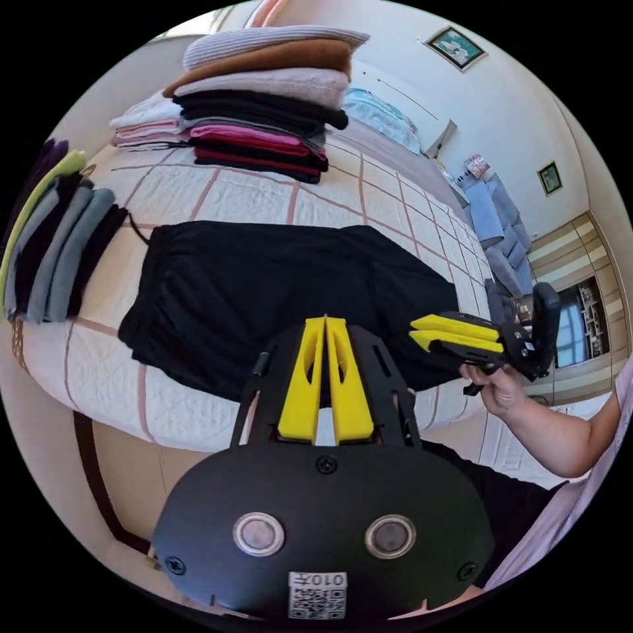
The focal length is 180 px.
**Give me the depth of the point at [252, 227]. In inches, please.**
about 11 inches

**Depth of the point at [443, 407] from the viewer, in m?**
about 0.39 metres

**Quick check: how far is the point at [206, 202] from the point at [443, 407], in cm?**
about 73 centimetres

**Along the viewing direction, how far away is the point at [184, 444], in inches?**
about 7 inches

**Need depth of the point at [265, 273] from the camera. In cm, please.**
about 28 centimetres

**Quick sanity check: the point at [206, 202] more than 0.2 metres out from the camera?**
yes

